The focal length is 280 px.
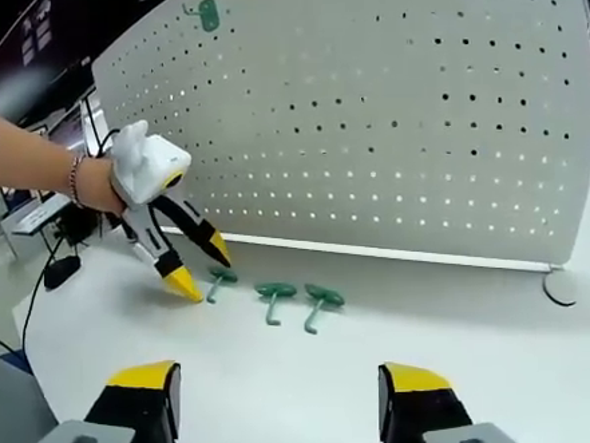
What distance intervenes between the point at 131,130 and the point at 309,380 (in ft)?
0.906

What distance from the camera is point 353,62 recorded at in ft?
0.761

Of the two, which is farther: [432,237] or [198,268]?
[198,268]

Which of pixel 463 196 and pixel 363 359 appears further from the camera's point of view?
pixel 463 196

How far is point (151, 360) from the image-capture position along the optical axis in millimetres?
233

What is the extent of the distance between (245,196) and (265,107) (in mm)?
126

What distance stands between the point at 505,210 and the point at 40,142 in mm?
503

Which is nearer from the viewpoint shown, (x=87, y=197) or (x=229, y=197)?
(x=87, y=197)

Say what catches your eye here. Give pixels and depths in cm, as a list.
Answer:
- tabletop (472, 320): 21.0 cm

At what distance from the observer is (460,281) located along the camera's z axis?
25.7cm

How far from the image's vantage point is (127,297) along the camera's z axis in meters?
0.336

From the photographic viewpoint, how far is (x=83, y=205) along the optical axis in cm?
26.8

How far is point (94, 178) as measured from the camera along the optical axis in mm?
259

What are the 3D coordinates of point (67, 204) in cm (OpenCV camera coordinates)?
(-59.6, -5.4, 56.9)

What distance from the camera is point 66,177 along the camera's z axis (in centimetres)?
24.5

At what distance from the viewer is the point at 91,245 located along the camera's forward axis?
1.772ft

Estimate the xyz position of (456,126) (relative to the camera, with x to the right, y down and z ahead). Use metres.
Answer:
(0.149, -0.088, 0.219)

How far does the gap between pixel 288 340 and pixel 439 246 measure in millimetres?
190
